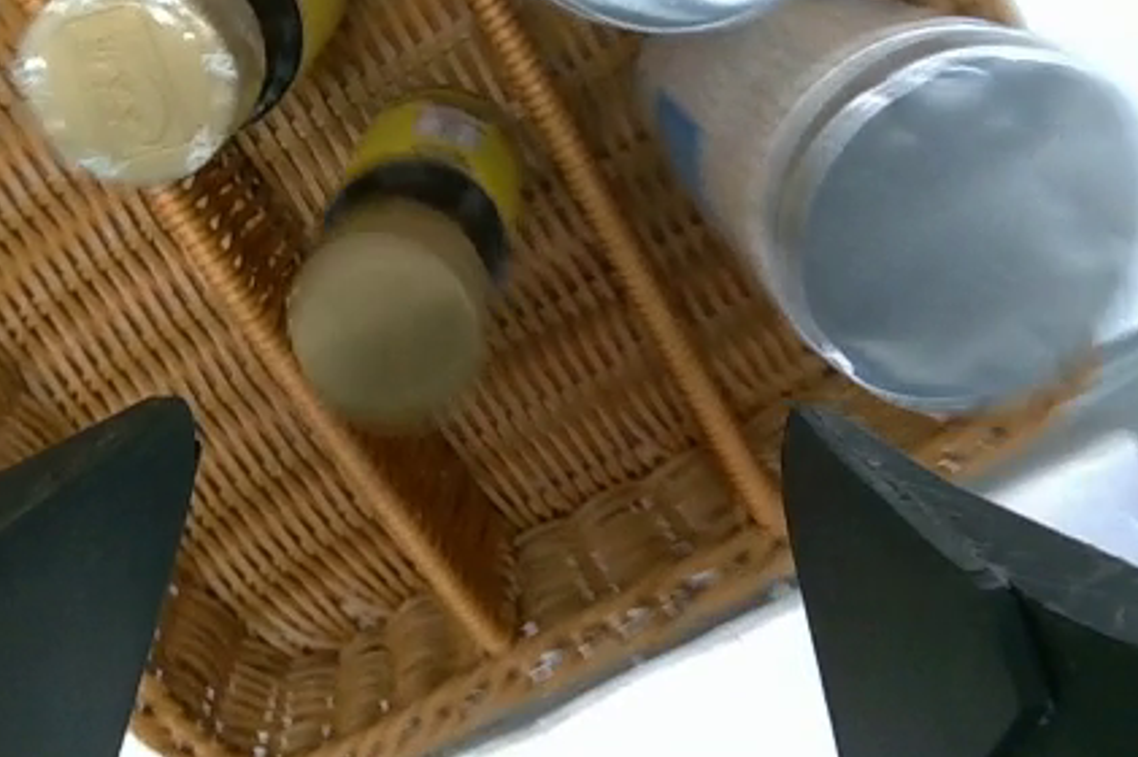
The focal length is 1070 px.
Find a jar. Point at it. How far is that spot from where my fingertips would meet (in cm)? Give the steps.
Where the fingertips would meet: at (482, 427), depth: about 14.9 cm
Jar: at (928, 182), depth: about 15.5 cm
Ahead = object depth - fingertip depth = 15.5 - 14.9 = 0.6 cm
Right of the fingertips: about 6.5 cm
Down from the fingertips: about -3.5 cm
Total distance = sqrt(ahead^2 + right^2 + down^2) = sqrt(0.6^2 + 6.5^2 + (-3.5)^2) = 7.4 cm
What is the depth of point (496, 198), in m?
0.212
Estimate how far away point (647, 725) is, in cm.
39.8
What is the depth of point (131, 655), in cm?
12.9
